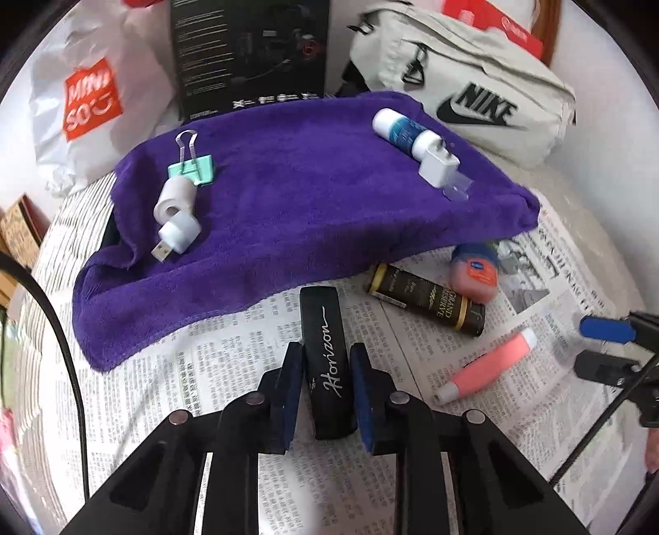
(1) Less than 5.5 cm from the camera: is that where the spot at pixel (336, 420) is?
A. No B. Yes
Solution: A.
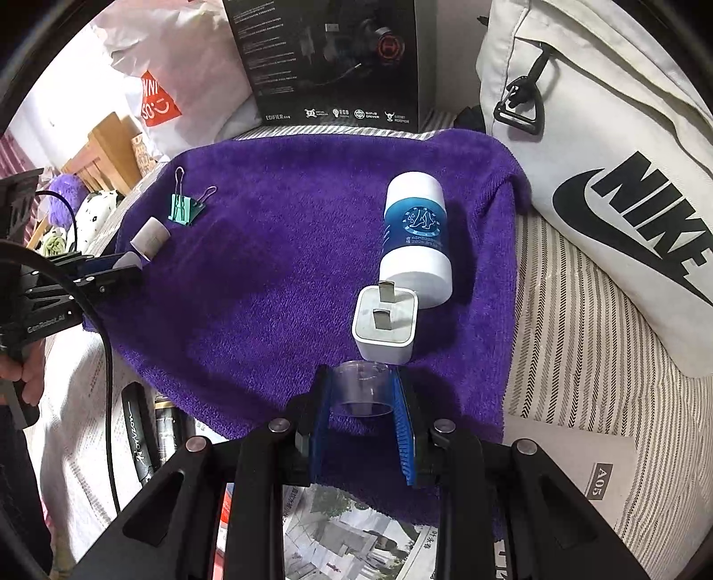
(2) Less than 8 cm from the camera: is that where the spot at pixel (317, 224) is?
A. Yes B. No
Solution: B.
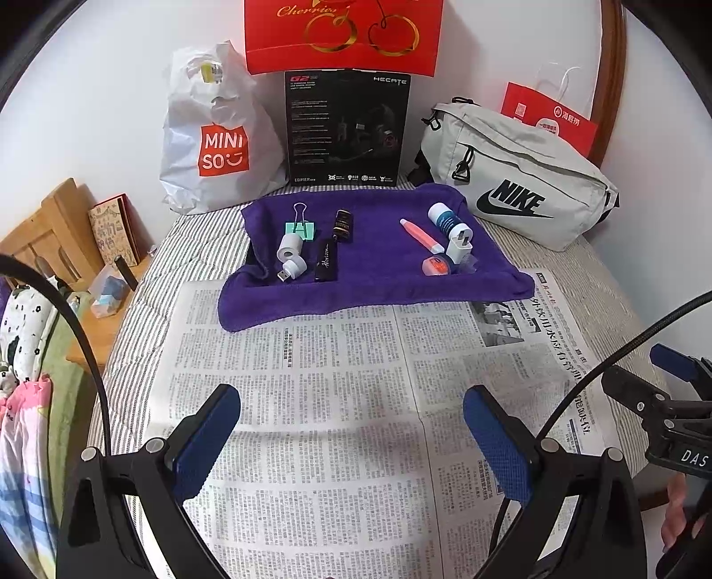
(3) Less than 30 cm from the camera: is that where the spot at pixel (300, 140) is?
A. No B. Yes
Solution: A.
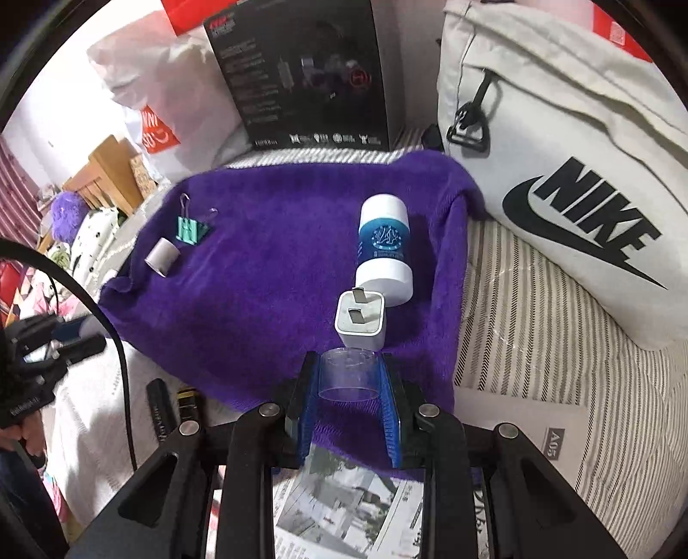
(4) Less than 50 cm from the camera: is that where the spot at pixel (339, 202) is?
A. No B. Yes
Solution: B.
